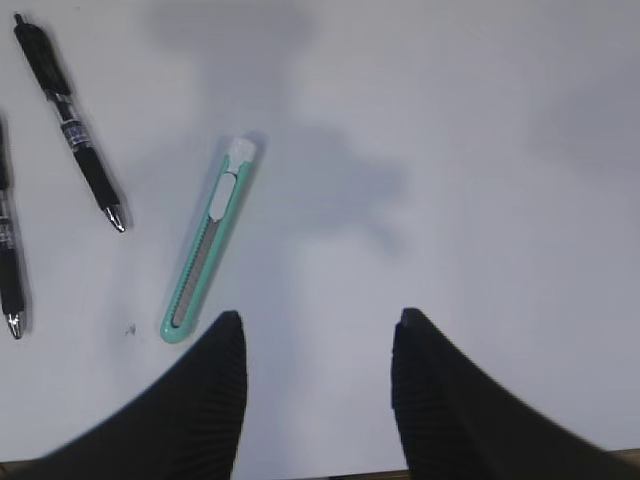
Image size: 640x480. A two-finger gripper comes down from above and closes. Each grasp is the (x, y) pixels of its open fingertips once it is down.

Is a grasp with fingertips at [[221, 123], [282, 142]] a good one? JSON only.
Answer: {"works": false, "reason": "slips"}

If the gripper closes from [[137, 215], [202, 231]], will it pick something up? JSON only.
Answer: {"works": false, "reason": "finger_hits_object"}

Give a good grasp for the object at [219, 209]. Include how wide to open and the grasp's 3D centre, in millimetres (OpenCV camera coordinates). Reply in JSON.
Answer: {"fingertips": [[180, 230], [240, 253]], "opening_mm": 39, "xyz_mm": [-67, 12, 296]}

